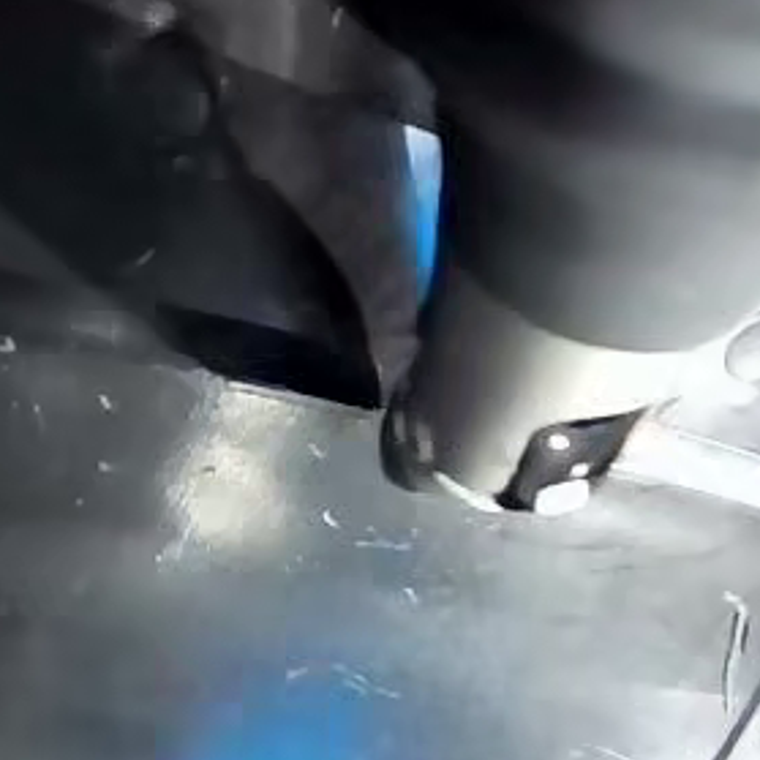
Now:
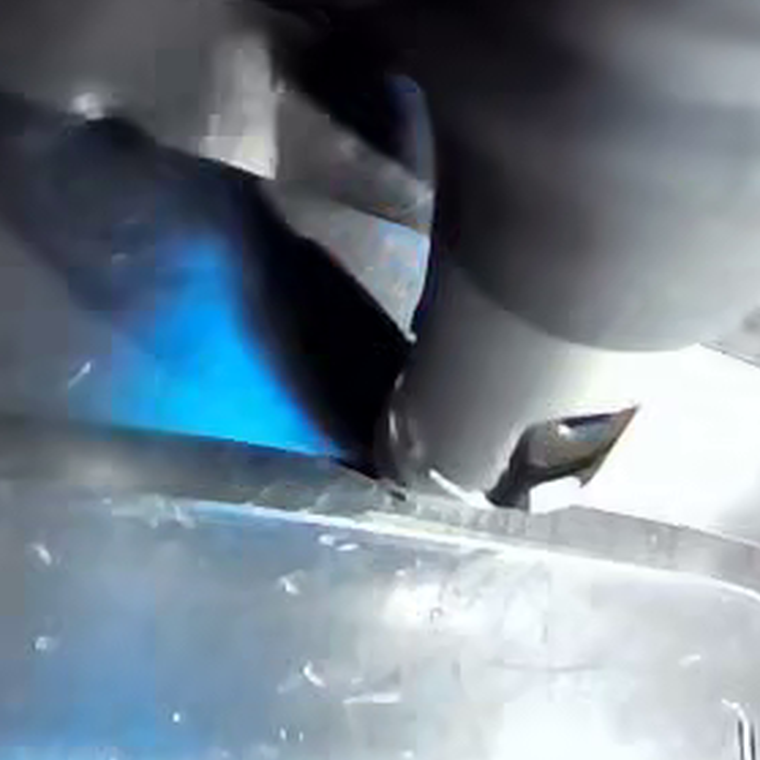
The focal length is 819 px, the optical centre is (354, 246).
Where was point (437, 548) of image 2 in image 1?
hidden
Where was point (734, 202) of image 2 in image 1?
on the gripper
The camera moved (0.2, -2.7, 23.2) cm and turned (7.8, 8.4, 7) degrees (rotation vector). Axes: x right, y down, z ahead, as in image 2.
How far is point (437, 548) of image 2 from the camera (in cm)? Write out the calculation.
Match in image 1: hidden, so can't triangulate
Estimated depth ≈ 13.9 cm
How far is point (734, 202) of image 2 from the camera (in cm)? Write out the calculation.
Match in image 1: it moves with the camera, so can't triangulate
Estimated depth ≈ 6.1 cm
